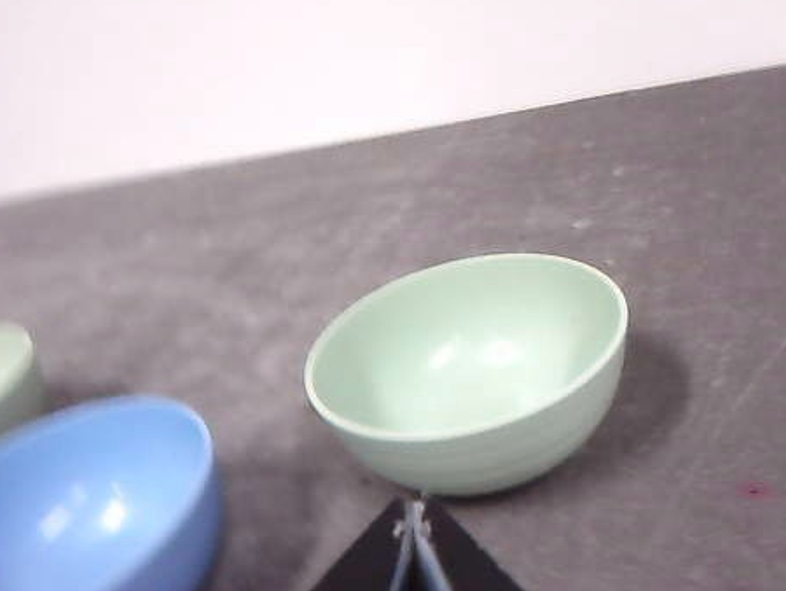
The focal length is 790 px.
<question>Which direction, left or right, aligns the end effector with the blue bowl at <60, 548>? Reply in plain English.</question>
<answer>Measured against the claw, the blue bowl at <60, 548> lies left.</answer>
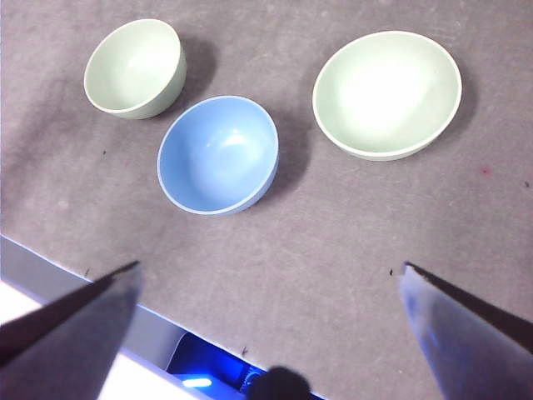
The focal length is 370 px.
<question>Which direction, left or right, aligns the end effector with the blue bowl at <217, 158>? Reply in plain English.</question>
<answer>Measured against the claw, the blue bowl at <217, 158> lies left.</answer>
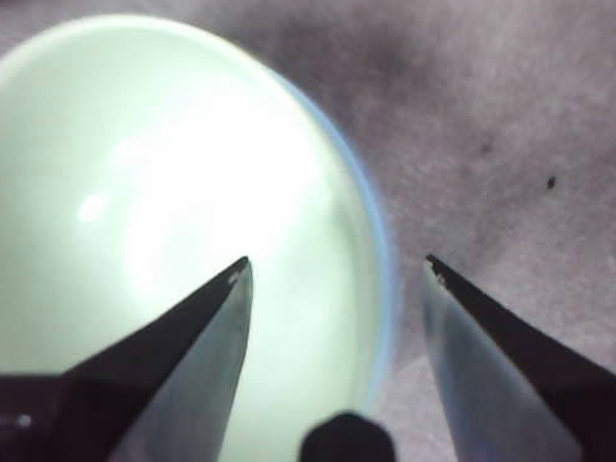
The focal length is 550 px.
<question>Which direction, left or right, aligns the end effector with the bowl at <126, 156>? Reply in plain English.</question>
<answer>Measured against the claw, the bowl at <126, 156> lies left.</answer>
